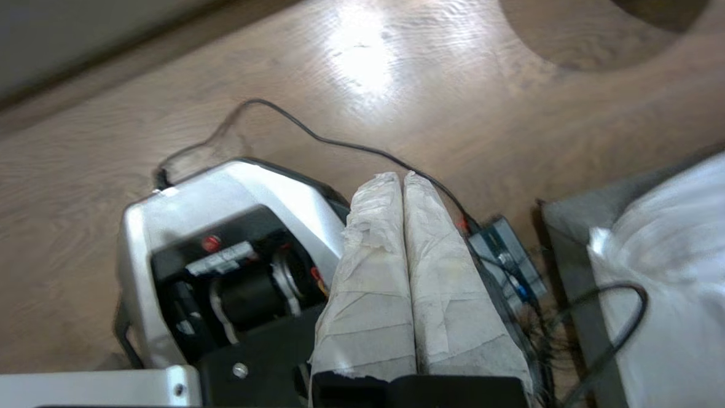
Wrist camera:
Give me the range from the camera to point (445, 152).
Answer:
~940 mm
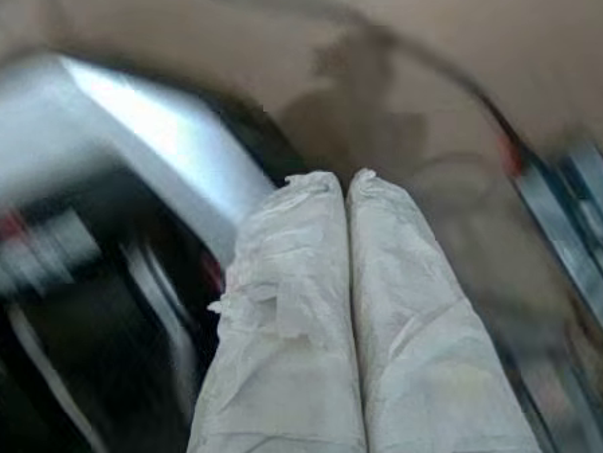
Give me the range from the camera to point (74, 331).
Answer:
~907 mm
